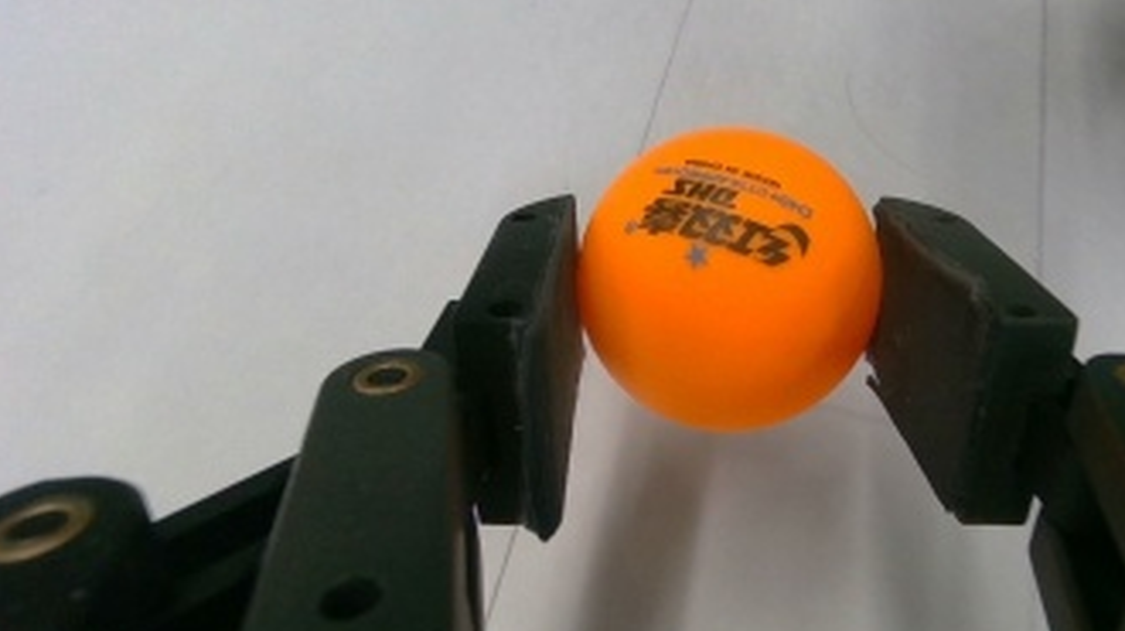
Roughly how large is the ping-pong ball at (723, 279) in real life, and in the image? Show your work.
Real size: about 3.6 cm
Endpoints: (577, 279), (881, 279)
Size in the image = 881 - 577 = 304 px
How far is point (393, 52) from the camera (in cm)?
18.0
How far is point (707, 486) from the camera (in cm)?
13.6
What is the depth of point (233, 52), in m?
0.177
